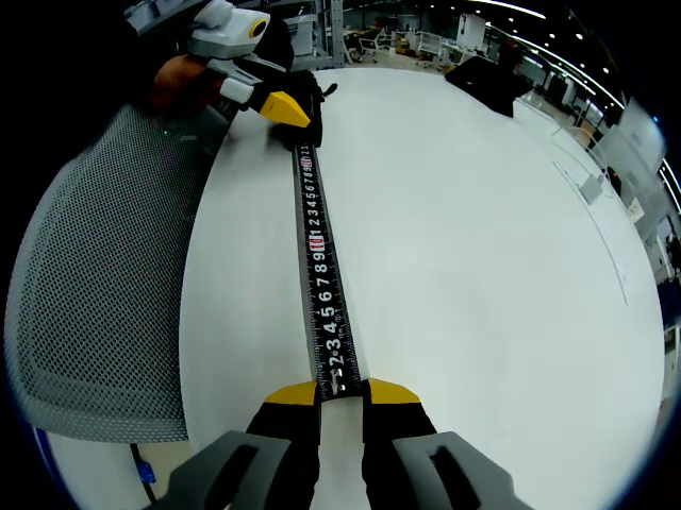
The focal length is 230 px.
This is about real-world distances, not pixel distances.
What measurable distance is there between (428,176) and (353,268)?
0.419ft

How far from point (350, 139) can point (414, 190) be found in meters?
0.10

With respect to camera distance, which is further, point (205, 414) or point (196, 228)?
point (196, 228)

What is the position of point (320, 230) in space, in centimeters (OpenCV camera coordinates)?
(-1.7, -2.9, 16.7)

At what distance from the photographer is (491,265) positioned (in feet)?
0.52

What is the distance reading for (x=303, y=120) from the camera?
0.19 m

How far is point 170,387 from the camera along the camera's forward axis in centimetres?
11.7

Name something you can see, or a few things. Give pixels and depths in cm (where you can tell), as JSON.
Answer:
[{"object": "case", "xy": [314, 130], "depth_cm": 20.8}, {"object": "grey mesh chair", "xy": [101, 267]}, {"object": "blade", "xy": [320, 271], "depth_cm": 15.0}]

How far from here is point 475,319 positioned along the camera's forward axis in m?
0.14

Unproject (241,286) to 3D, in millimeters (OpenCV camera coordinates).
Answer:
(-74, 13, 152)

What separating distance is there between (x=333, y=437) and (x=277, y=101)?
11.01 inches

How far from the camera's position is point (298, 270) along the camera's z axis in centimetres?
15.8

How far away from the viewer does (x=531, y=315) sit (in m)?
0.14

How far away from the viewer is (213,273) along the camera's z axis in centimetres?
15.7

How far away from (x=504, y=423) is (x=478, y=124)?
413mm

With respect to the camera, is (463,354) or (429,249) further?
(429,249)

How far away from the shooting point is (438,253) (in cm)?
16.3

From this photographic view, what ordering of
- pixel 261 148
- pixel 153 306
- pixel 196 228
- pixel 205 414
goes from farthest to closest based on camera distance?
pixel 261 148
pixel 196 228
pixel 153 306
pixel 205 414
